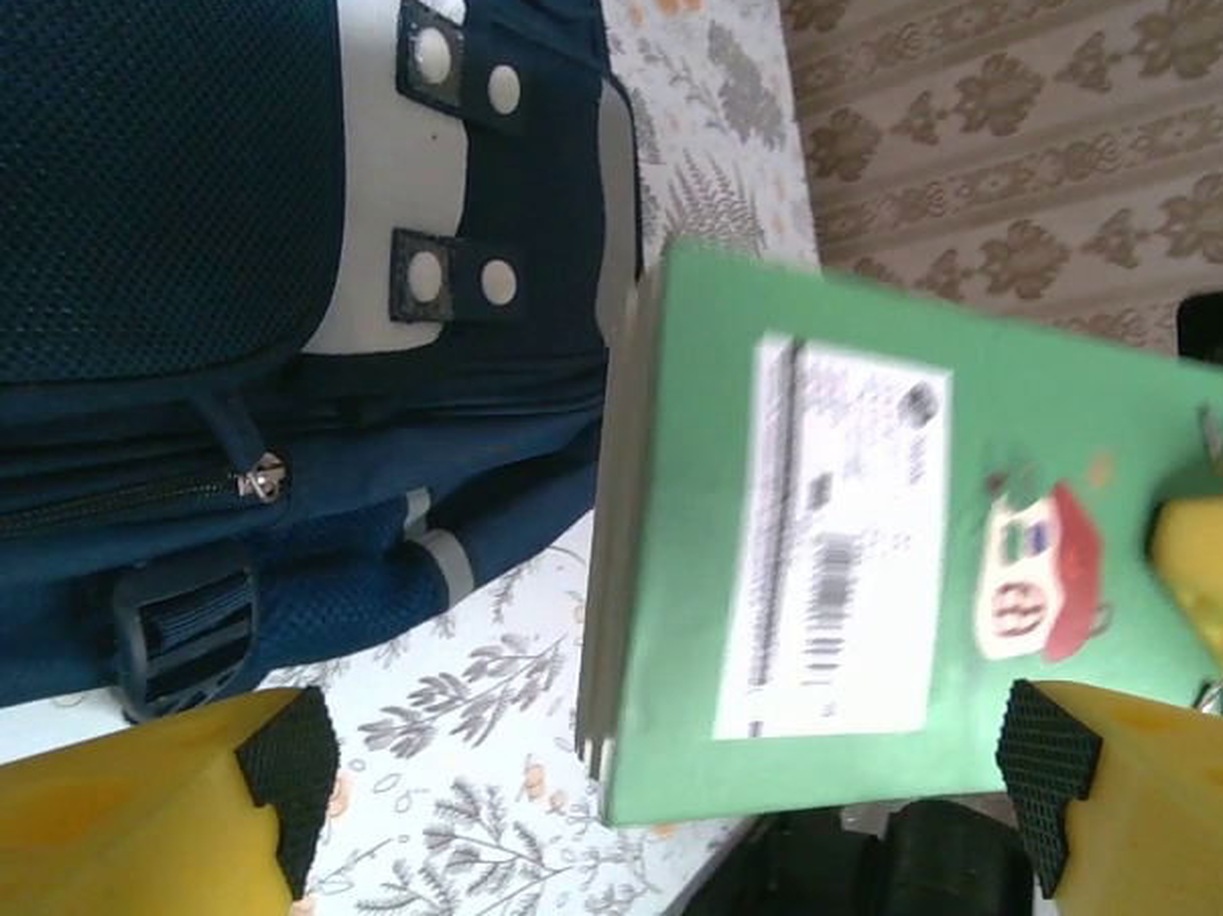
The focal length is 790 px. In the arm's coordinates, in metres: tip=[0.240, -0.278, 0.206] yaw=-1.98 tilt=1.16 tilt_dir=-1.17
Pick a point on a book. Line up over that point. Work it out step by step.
Book: pixel (915, 551)
Where the gripper would land: (137, 694)
Gap right in the picture ≈ 0.053 m
Gap up in the picture ≈ 0.023 m
Picture right, in the arm's axes = (cos(yaw), sin(yaw)) = (cos(-1.98), sin(-1.98)) = (-0.398, -0.917)
Picture up, in the arm's axes = (-sin(yaw), cos(yaw)) = (0.917, -0.398)
Move = gap right · picture right + gap up · picture up = 0.053 · (-0.398, -0.917) + 0.023 · (0.917, -0.398) = (0.000, -0.058) m
New position = tip + move = (0.240, -0.278) + (0.000, -0.058) = (0.240, -0.336) m
Length of the move = √(0.000² + (-0.058)²) = 0.058 m
Lined up before the move (within 0.02 m)? 0.058 ≥ 0.02, so no
